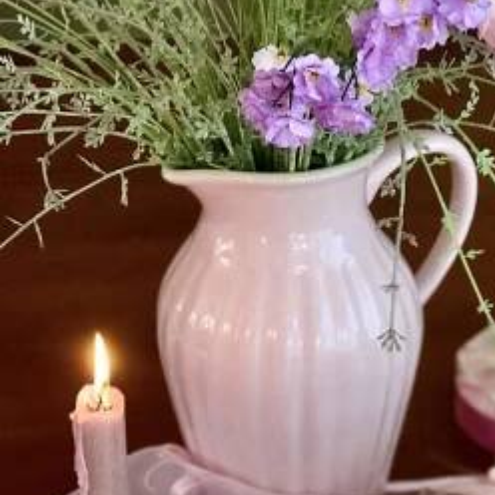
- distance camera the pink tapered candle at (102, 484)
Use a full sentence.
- From the lens, the pink tapered candle at (102, 484) is about 1.34 metres away.
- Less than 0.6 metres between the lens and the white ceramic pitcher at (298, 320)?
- no
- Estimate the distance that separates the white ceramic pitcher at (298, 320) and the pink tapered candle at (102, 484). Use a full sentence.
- The 3D distance between the white ceramic pitcher at (298, 320) and the pink tapered candle at (102, 484) comes to 0.17 metres.
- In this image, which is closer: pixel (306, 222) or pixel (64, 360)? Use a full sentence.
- Comparing how far pixel (306, 222) and pixel (64, 360) are from the camera, the nearer is pixel (306, 222).
